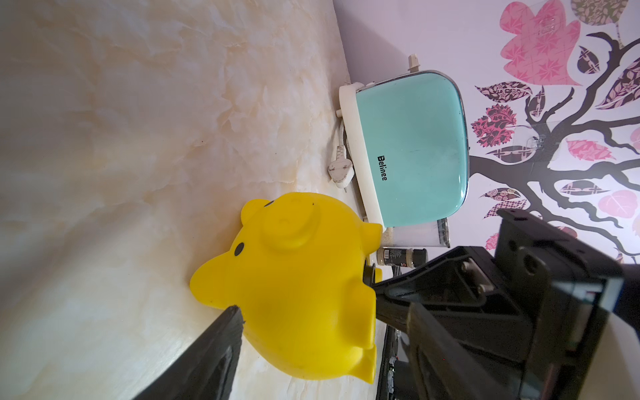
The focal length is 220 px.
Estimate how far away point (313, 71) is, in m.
0.327
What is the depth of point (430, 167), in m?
0.387
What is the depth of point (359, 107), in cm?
38.6
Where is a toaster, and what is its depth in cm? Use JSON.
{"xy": [411, 148], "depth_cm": 38.3}
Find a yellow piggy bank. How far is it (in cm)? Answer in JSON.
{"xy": [294, 294], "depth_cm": 11.8}
